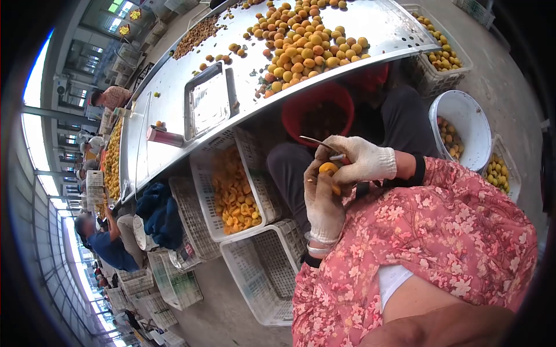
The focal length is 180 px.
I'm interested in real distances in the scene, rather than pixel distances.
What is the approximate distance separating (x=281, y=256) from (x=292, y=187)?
632 mm

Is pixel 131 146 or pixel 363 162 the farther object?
pixel 131 146

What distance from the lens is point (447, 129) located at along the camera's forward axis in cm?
56.2

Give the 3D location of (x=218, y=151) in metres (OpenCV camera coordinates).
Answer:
(-0.387, -0.127, 0.983)

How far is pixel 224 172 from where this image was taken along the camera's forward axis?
3.342 ft

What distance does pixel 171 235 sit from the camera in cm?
73.4

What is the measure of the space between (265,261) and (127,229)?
52.12 inches

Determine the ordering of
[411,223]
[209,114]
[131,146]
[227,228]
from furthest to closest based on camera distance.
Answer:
[131,146] > [227,228] > [209,114] > [411,223]

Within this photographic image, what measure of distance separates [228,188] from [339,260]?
0.713 m

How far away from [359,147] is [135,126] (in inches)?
63.22

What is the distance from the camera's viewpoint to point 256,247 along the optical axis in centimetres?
98.8

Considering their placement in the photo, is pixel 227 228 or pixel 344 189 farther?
pixel 227 228

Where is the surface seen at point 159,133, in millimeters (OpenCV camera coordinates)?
(-553, -173, 624)

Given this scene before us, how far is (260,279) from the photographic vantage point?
2.827ft

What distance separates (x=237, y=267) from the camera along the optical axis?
0.784 metres

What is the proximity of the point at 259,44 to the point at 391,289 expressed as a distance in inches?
34.95

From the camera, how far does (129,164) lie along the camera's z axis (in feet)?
3.524

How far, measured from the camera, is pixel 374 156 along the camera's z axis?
25.5cm

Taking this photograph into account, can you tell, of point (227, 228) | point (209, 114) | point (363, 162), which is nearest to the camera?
point (363, 162)

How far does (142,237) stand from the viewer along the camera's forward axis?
108.1 centimetres

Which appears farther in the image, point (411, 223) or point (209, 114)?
point (209, 114)

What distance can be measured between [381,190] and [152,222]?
996mm

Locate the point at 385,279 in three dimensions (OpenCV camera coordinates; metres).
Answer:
(0.131, 0.139, 0.174)
